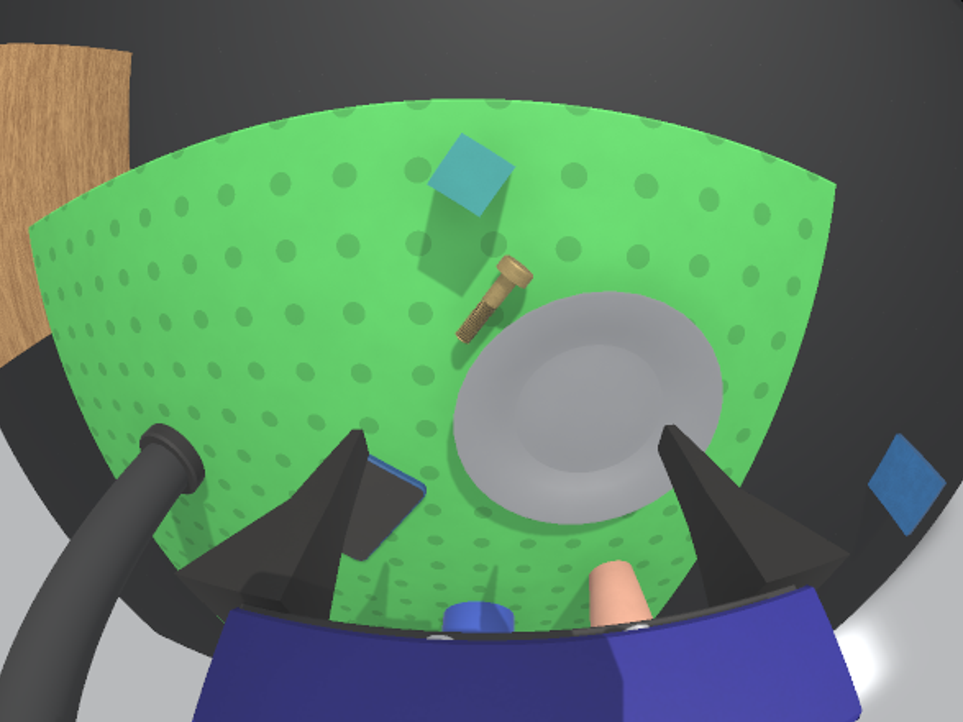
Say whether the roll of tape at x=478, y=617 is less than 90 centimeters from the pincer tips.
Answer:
Yes
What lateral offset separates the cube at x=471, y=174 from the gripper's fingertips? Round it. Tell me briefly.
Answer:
Around 2 centimeters left.
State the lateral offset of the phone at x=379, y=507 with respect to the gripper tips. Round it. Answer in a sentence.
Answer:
My estimate is 11 centimeters left.
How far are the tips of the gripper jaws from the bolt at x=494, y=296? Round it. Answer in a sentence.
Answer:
The gap is 13 centimeters.
